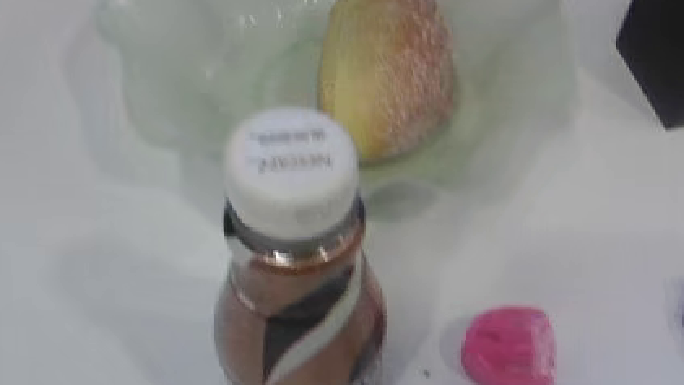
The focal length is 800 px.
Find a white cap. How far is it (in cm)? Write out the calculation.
Pixel: (293, 161)
Edges: (225, 174), (358, 174)
Span in the image = 358 - 225 = 133 px
True span ~ 3.1 cm
Depth = focal length * true span / span in the image = 800 * 3.1 / 133 = 18.6 cm
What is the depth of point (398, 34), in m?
0.36
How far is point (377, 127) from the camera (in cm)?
35.7
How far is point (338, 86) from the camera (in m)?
0.36
